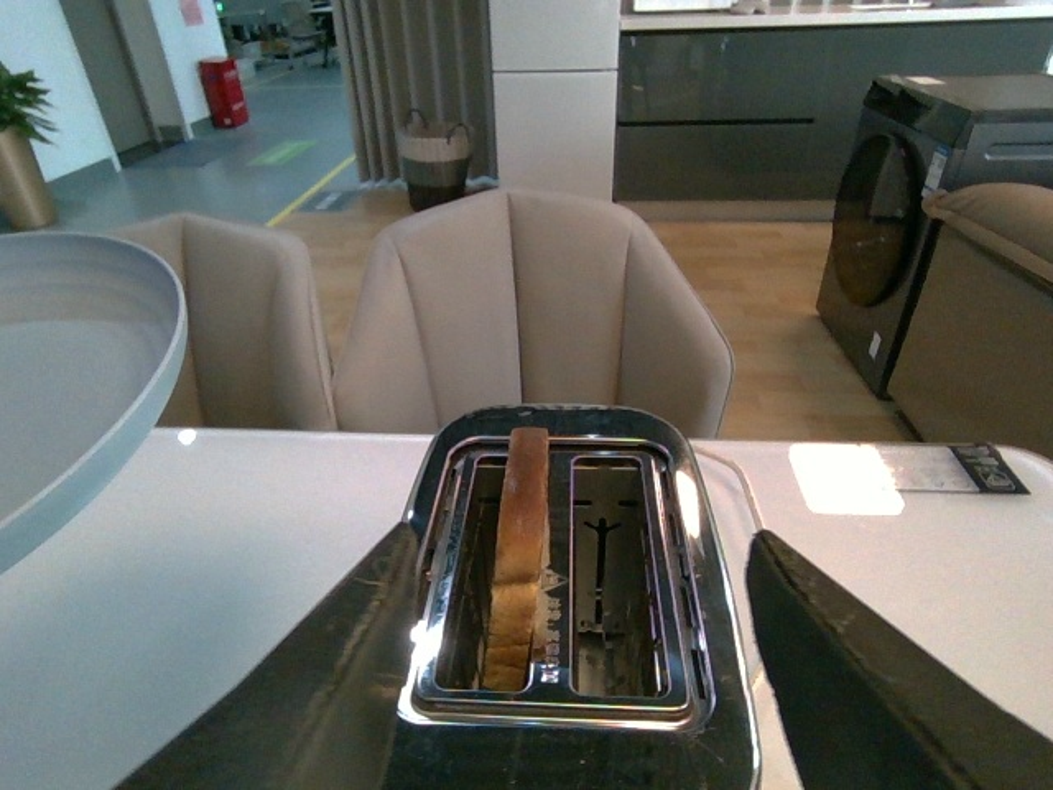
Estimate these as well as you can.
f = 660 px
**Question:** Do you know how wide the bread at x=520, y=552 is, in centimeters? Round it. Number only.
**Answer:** 2

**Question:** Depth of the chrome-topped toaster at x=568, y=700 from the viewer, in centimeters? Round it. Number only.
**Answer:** 24

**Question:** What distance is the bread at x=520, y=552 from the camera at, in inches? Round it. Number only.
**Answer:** 10

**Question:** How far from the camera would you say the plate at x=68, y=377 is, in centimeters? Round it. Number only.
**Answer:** 25

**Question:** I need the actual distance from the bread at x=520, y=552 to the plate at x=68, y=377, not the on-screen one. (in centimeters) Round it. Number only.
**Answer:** 19

